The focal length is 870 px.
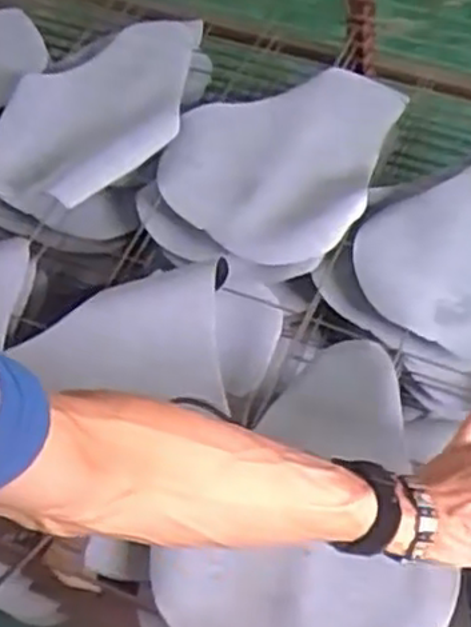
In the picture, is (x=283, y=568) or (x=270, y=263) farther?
(x=270, y=263)

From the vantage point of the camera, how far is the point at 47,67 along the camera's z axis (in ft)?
3.554

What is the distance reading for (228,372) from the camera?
35.70 inches

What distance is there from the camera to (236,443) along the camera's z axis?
1.619ft

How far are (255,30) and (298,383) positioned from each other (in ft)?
1.711

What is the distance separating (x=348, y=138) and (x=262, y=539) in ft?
1.830

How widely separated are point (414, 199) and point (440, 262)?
84mm

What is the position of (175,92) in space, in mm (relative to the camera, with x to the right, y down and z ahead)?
(-68, -256, 1023)

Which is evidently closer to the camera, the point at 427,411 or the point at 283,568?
the point at 283,568

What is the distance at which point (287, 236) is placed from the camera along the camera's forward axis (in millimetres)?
891

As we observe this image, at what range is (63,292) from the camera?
103.3 centimetres

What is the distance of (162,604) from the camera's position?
0.723 metres

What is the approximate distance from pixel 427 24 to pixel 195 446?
2.328ft

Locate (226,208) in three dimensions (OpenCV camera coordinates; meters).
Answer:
(-0.008, -0.112, 0.933)

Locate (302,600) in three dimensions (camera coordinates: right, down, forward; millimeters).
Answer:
(55, 235, 700)

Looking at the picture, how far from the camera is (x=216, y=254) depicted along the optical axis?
0.913m

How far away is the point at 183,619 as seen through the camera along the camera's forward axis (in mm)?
712

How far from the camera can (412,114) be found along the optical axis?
1.125m

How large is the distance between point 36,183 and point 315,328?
1.084 ft

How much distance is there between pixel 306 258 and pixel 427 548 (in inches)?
14.64
